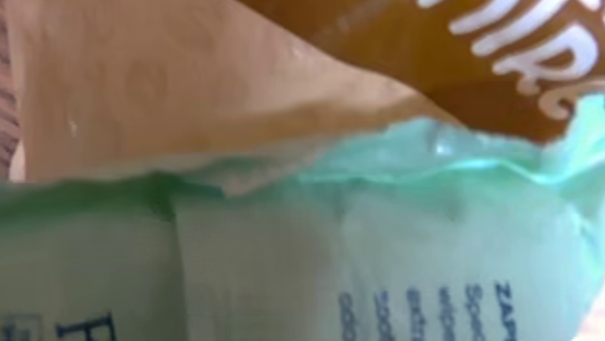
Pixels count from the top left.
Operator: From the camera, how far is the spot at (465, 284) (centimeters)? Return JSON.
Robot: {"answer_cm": 7}
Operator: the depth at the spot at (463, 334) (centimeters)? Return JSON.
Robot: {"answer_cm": 6}
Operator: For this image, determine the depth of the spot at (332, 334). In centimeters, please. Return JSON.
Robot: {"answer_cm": 6}
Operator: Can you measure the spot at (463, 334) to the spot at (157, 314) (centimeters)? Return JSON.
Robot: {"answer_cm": 3}
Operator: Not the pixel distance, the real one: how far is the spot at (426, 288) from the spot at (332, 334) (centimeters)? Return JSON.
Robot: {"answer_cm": 1}
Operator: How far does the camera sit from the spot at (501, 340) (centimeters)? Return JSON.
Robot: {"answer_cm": 7}
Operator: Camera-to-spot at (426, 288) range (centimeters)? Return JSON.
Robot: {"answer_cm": 6}
